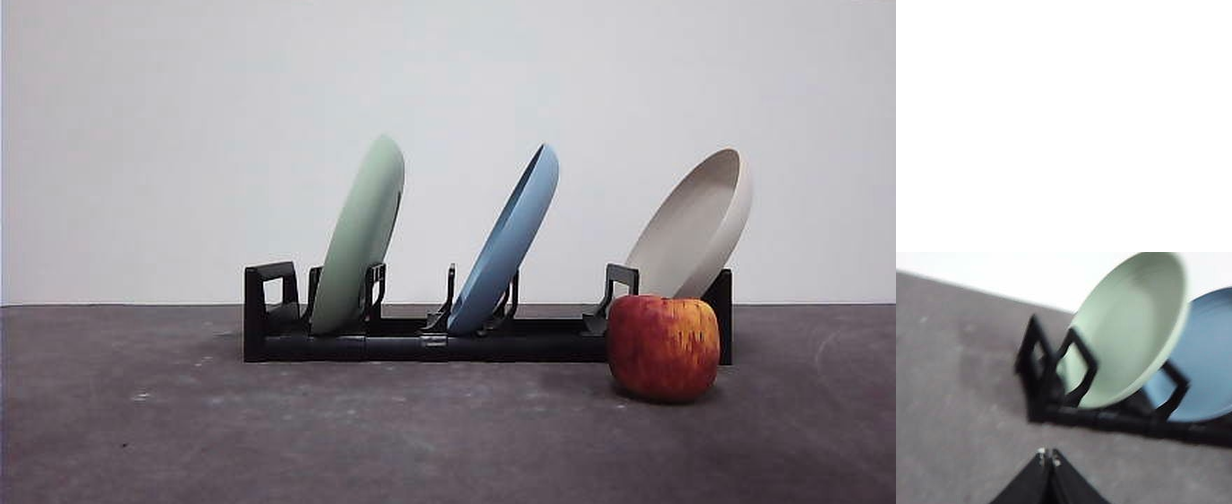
<question>Ignoring left-right and up-down, how far ahead of the fingers along the tool axis is the rack located at column 1132, row 411? Use metres. Leave out the unit.</question>
<answer>0.329</answer>
<question>gripper has to go left to reach the rack located at column 1132, row 411?</question>
<answer>No.</answer>
